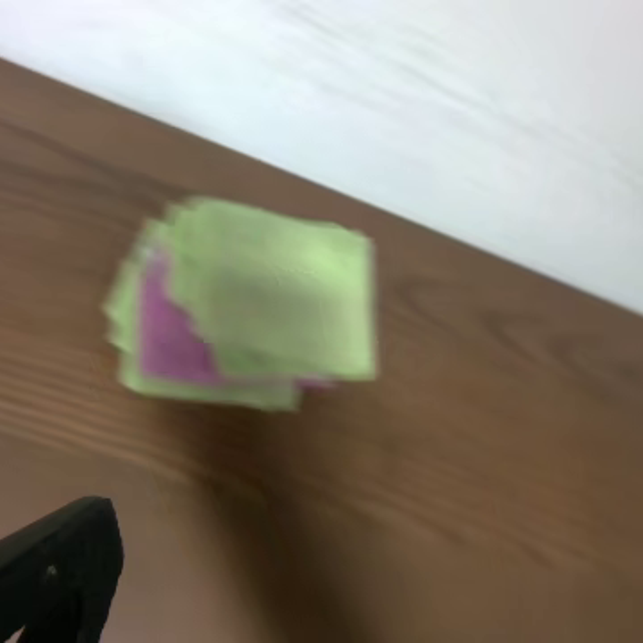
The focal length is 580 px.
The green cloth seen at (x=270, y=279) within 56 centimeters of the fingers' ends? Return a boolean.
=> True
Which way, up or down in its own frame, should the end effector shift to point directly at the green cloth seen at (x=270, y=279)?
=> Down
